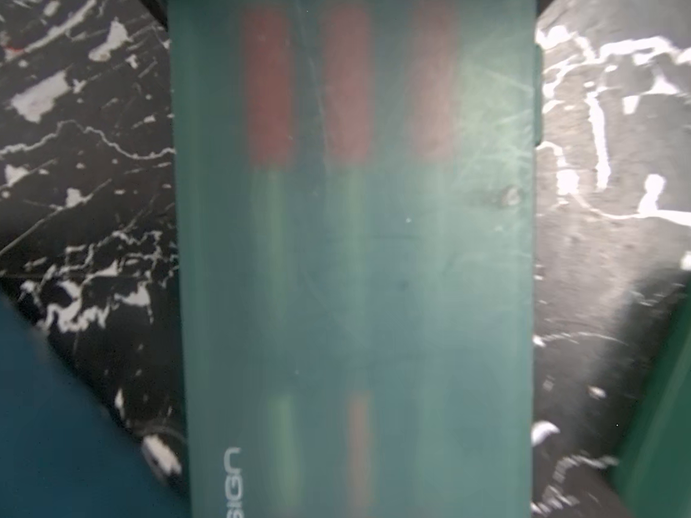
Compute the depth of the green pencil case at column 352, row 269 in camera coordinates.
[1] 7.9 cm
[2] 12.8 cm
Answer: 1
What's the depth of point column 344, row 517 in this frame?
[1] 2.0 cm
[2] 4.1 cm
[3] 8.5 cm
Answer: 3
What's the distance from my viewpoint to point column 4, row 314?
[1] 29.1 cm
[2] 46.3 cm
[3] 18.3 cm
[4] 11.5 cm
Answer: 4
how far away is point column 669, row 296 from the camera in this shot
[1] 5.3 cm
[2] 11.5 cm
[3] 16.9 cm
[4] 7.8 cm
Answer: 2
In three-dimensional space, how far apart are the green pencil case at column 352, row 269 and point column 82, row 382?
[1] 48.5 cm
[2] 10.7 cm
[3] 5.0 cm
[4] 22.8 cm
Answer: 2
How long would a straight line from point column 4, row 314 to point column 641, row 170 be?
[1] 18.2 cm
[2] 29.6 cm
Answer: 1
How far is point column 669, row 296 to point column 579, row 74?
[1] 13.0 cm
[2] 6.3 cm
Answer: 2
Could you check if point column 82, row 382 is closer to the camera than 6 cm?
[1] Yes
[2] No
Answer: 2
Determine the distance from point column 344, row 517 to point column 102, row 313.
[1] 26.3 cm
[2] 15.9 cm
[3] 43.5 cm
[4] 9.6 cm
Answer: 4
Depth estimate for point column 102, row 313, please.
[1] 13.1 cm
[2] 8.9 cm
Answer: 1
